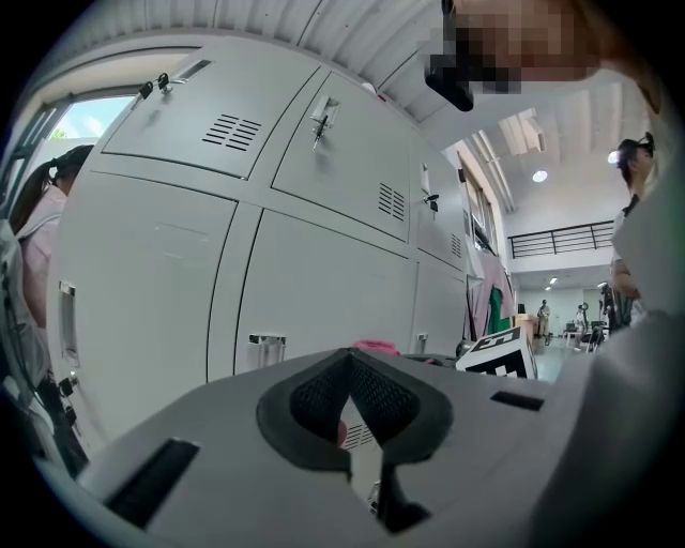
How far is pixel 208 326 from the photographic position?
0.138 meters

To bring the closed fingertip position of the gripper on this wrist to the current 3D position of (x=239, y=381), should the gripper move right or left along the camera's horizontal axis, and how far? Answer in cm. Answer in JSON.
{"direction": "left", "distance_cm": 6.0}

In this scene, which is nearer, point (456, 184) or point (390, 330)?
point (390, 330)

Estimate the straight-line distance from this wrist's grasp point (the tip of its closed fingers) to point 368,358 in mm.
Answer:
17

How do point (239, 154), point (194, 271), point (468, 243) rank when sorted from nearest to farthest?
point (194, 271) < point (239, 154) < point (468, 243)

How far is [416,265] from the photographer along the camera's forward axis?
315 millimetres

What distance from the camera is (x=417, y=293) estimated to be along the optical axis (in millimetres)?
311

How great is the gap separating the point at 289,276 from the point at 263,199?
101 mm

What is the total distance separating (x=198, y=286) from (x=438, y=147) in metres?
1.768

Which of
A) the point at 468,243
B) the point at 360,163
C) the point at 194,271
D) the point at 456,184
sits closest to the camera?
the point at 194,271

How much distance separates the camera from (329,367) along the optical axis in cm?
8.4

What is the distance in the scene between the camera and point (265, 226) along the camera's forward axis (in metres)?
0.177

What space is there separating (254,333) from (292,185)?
192 millimetres

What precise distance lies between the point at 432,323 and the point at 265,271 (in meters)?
0.357

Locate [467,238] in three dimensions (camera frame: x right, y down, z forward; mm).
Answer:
(881, -246, 982)

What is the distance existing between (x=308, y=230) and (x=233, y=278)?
0.354 ft

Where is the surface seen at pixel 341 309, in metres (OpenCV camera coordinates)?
(-0.003, 0.052, 0.222)

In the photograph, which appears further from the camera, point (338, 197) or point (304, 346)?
point (338, 197)

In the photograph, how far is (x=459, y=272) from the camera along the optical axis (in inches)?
16.94

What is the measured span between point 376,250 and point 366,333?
13.3 cm

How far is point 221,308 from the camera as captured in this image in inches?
5.80

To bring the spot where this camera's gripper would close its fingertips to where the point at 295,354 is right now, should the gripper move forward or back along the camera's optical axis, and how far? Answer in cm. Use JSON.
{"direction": "forward", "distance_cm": 7.5}

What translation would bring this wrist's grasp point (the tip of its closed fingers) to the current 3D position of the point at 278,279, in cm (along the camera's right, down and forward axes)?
(-8.5, -4.5, 7.2)

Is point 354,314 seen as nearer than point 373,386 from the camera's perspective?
No

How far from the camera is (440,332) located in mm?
353

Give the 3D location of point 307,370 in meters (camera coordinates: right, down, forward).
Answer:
(-0.020, 0.053, 0.078)

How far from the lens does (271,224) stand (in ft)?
0.593
